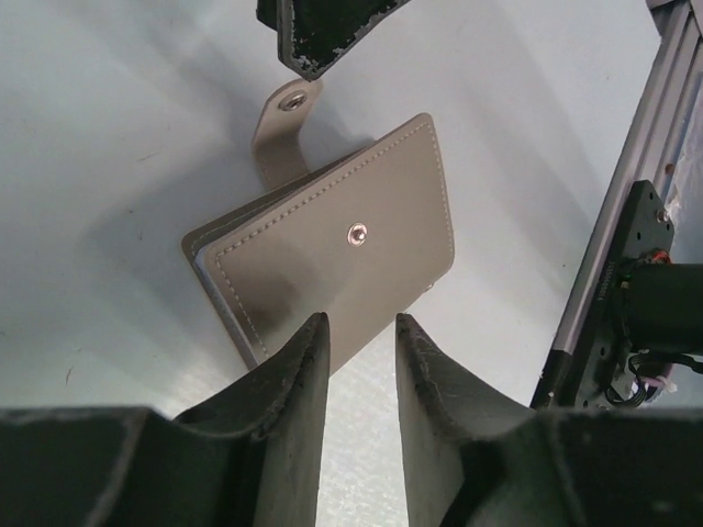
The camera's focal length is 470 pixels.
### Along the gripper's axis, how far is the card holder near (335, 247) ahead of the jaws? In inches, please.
About 1.0in, forward only.

